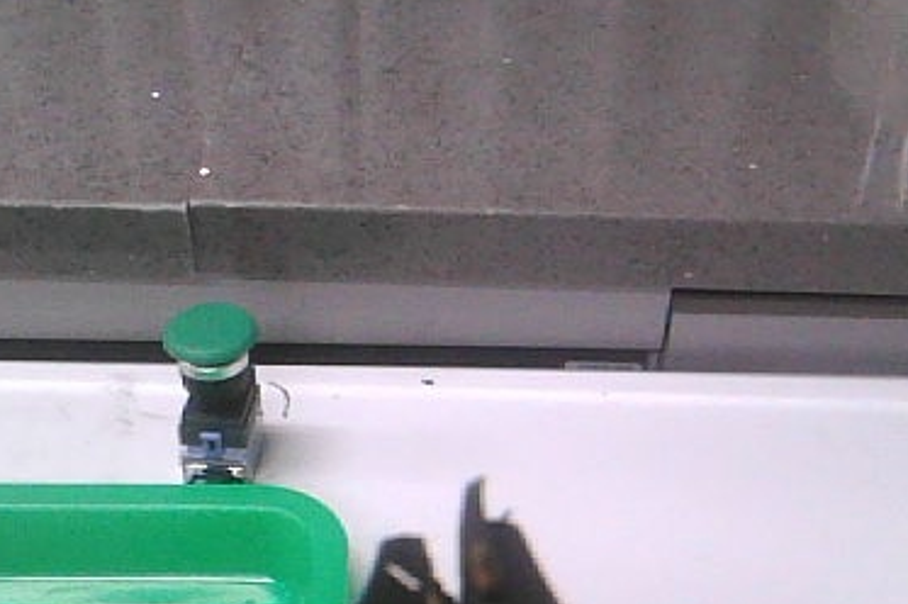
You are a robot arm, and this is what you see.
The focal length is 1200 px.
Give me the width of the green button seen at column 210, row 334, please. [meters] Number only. 0.037
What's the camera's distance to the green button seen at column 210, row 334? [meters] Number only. 0.487
